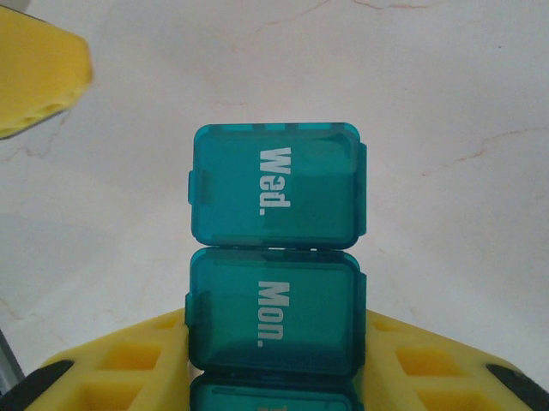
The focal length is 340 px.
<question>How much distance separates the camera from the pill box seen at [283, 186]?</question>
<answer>7.5 cm</answer>
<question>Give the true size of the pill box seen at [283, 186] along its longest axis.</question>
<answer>4.0 cm</answer>
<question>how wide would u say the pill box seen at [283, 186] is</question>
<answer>2.8 cm</answer>
